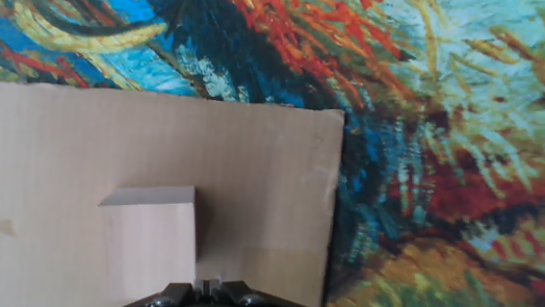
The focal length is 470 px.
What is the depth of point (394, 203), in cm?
35.9
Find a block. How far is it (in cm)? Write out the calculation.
Pixel: (149, 240)
Opposite edges: (102, 246), (194, 243)
Apparent size = sqrt((194 - 102)^2 + (246 - 243)^2) = 92 px
Real size: about 5.7 cm
Depth = focal length * real size / apparent size = 470 * 5.7 / 92 = 29.1 cm
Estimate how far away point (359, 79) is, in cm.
34.3
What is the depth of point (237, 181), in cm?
34.7
